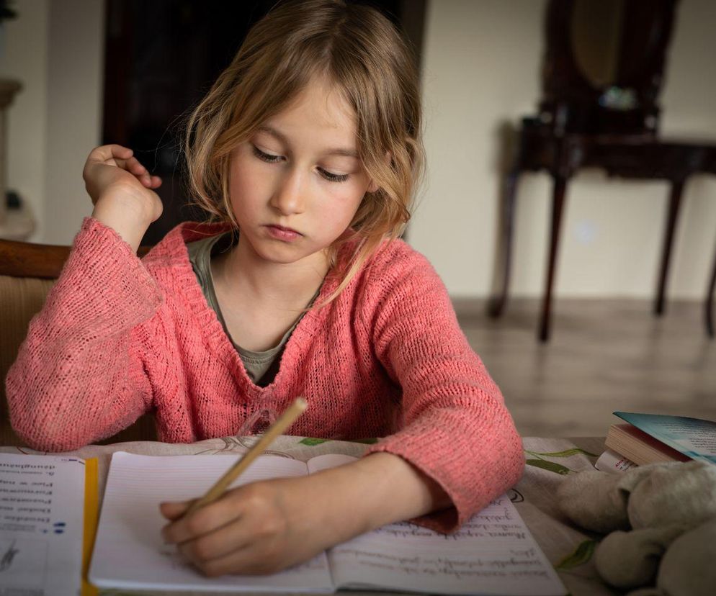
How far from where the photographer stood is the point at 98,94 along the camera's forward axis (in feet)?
11.5

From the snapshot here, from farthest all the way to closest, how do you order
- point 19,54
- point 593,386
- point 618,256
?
point 618,256 > point 19,54 > point 593,386

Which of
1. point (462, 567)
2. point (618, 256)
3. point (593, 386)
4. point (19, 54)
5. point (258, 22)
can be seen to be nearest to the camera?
point (462, 567)

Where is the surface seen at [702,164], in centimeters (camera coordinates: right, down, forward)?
(142, -55, 338)

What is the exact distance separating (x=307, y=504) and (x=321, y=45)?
55cm

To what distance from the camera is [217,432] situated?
1036 millimetres

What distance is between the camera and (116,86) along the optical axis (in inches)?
142

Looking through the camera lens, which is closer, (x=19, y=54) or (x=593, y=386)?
(x=593, y=386)

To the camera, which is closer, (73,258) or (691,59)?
(73,258)

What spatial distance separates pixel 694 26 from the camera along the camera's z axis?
3.68 m

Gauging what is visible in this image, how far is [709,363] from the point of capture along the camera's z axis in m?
3.11

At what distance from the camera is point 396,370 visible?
931mm

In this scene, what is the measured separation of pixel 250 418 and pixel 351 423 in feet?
0.47

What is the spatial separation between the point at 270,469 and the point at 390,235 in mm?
435

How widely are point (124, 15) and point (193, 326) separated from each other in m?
2.90

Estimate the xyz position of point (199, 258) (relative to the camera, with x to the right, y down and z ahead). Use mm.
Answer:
(-215, -54, 1107)

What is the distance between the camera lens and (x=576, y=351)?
3131 mm

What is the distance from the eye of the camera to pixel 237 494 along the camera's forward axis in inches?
22.8

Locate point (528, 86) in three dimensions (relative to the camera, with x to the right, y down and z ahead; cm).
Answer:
(74, -92, 355)

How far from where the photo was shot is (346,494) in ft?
2.06

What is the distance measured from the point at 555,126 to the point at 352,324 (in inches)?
106

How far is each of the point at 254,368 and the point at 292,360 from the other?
0.06m

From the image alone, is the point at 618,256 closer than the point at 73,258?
No
